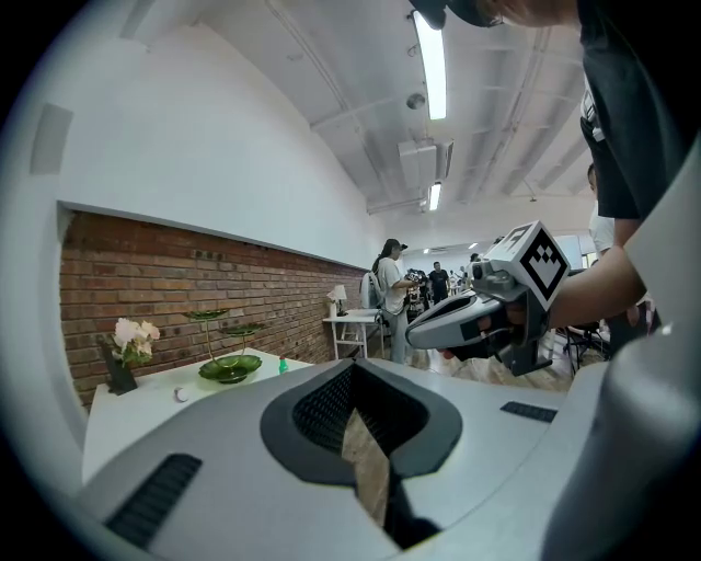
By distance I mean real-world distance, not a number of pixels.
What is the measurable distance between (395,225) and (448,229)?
4.889ft

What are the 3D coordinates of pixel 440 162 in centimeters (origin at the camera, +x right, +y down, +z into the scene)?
(133.5, -177.8, 200.6)

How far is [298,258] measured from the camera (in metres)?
1.554

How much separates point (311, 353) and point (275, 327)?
21.50 inches

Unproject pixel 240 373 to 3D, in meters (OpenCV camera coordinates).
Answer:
(-0.435, 0.361, 0.525)

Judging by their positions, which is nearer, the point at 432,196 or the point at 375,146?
the point at 375,146

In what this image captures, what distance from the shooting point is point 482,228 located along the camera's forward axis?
149.32 inches

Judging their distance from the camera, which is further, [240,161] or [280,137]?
[280,137]

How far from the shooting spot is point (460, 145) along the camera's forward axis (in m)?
2.125

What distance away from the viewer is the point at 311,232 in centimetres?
154.9

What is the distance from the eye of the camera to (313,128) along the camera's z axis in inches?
62.90

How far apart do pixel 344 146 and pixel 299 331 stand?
2535 millimetres

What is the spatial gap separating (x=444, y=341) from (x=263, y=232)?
117.8 cm

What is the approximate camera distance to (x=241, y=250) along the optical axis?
0.996 meters

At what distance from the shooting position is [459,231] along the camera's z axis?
13.207ft

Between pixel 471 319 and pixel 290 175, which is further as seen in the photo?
pixel 290 175

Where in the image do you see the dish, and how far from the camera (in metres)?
(229, 368), 0.529 metres

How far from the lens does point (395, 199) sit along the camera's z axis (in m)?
3.610
